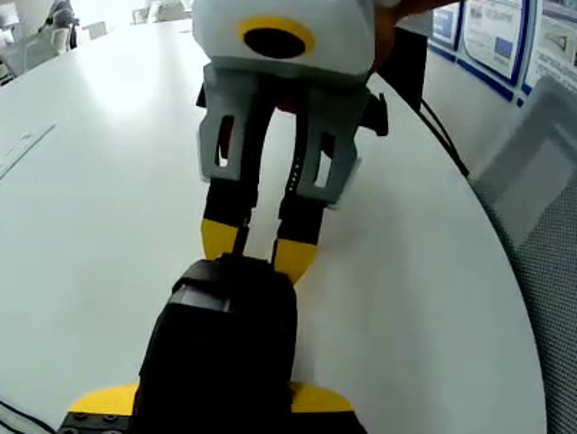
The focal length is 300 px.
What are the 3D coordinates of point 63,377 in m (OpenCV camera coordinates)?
(-0.121, 0.088, 0.115)

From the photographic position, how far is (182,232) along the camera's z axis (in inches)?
8.21

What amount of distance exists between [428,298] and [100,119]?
1.435 feet

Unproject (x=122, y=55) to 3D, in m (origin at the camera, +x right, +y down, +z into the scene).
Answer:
(-0.456, -0.503, 0.709)

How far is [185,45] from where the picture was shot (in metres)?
0.775

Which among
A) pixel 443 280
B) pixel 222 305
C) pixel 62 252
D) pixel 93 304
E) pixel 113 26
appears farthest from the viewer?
pixel 113 26

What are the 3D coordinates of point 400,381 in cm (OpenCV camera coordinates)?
(6.9, 9.0, 14.8)

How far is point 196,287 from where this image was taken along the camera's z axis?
0.083m

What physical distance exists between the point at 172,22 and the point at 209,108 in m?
1.855

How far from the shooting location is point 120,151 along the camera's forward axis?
0.939 ft

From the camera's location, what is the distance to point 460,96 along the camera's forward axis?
1.696 meters

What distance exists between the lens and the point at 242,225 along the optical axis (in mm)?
160

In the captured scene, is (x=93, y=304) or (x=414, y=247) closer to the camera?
(x=93, y=304)

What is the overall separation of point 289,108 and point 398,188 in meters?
0.165

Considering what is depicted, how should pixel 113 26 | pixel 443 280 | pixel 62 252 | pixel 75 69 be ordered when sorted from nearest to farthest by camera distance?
pixel 62 252, pixel 443 280, pixel 75 69, pixel 113 26

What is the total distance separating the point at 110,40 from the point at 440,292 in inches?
57.45

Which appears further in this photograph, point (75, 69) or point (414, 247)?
point (75, 69)

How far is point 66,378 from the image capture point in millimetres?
115

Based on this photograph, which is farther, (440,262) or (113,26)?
(113,26)

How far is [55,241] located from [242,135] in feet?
0.560

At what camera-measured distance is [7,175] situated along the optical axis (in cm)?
24.5

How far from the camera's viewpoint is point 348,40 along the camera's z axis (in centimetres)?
9.1

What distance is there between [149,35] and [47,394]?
1372 millimetres
